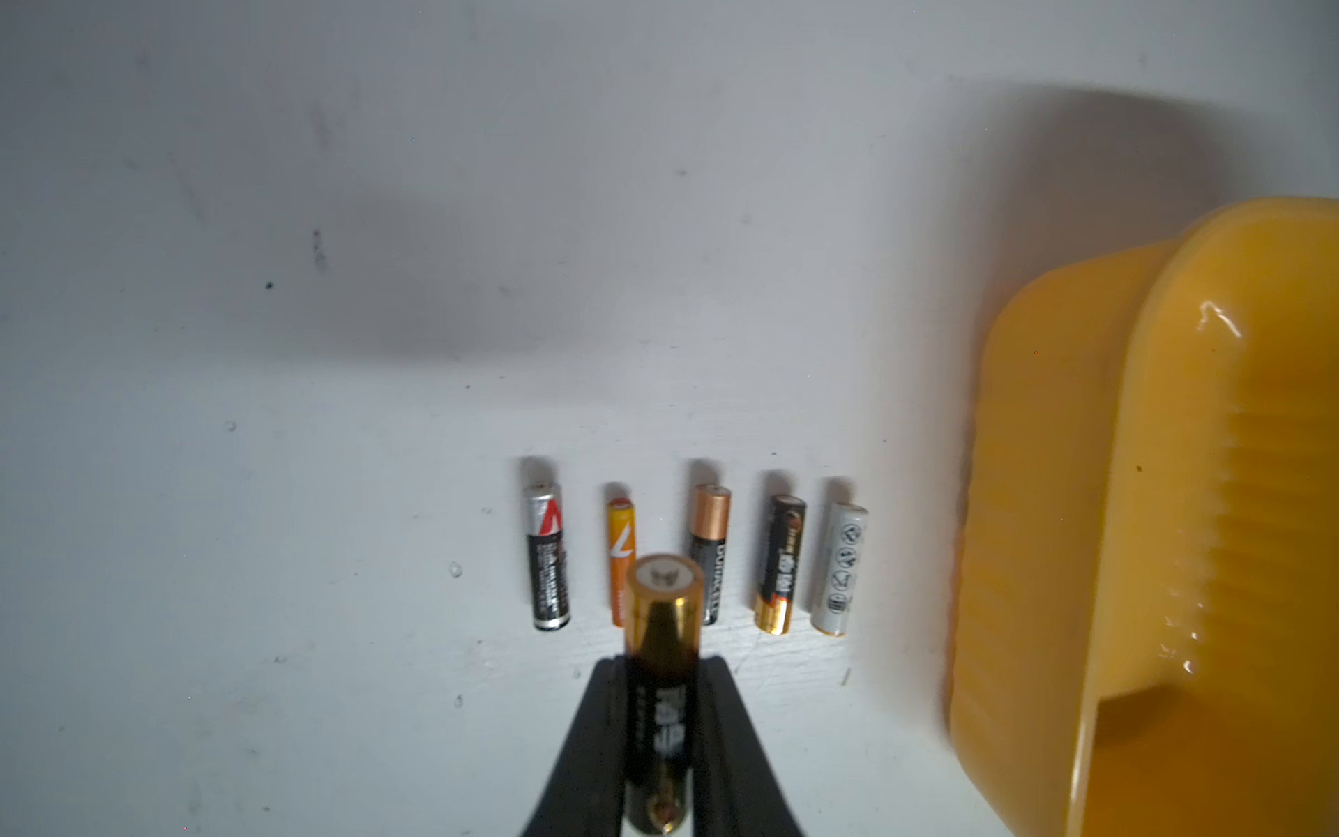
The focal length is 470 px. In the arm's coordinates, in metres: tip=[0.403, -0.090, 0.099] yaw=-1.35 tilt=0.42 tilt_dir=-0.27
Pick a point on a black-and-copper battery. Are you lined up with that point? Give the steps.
Black-and-copper battery: pixel (774, 605)
Going straight down, the gripper lands at: (664, 676)
Gap right in the picture ≈ 0.058 m
Gap up in the picture ≈ -0.027 m (measured in the arm's xy plane; from this camera angle, the point appears above the landing spot)
Picture right, in the arm's axes = (cos(yaw), sin(yaw)) = (cos(-1.35), sin(-1.35)) = (0.219, -0.976)
Picture up, in the arm's axes = (-sin(yaw), cos(yaw)) = (0.976, 0.219)
Move = gap right * picture right + gap up * picture up = 0.058 * (0.219, -0.976) + (-0.027) * (0.976, 0.219) = (-0.014, -0.063) m
New position = tip + move = (0.403, -0.090) + (-0.014, -0.063) = (0.389, -0.153) m
Distance to move = sqrt((-0.014)^2 + (-0.063)^2) = 0.065 m
Lined up (within 0.02 m)? 0.065 >= 0.02, so no
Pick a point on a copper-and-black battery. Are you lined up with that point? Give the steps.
Copper-and-black battery: pixel (662, 623)
Going straight down, the gripper lands at: (664, 676)
Gap right in the picture ≈ -0.004 m
Gap up in the picture ≈ 0.019 m
Picture right, in the arm's axes = (cos(yaw), sin(yaw)) = (cos(-1.35), sin(-1.35)) = (0.219, -0.976)
Picture up, in the arm's axes = (-sin(yaw), cos(yaw)) = (0.976, 0.219)
Move = gap right * picture right + gap up * picture up = -0.004 * (0.219, -0.976) + 0.019 * (0.976, 0.219) = (0.018, 0.008) m
New position = tip + move = (0.403, -0.090) + (0.018, 0.008) = (0.421, -0.082) m
Distance to move = sqrt(0.018^2 + 0.008^2) = 0.01970 m
Lined up (within 0.02 m)? 0.01970 < 0.02, so yes
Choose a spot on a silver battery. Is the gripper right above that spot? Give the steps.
Silver battery: pixel (844, 542)
Going straight down, the gripper lands at: (664, 676)
Gap right in the picture ≈ 0.087 m
Gap up in the picture ≈ -0.006 m (measured in the arm's xy plane; from this camera angle, the point appears above the landing spot)
Picture right, in the arm's axes = (cos(yaw), sin(yaw)) = (cos(-1.35), sin(-1.35)) = (0.219, -0.976)
Picture up, in the arm's axes = (-sin(yaw), cos(yaw)) = (0.976, 0.219)
Move = gap right * picture right + gap up * picture up = 0.087 * (0.219, -0.976) + (-0.006) * (0.976, 0.219) = (0.013, -0.086) m
New position = tip + move = (0.403, -0.090) + (0.013, -0.086) = (0.416, -0.176) m
Distance to move = sqrt(0.013^2 + (-0.086)^2) = 0.087 m
Lined up (within 0.02 m)? 0.087 >= 0.02, so no
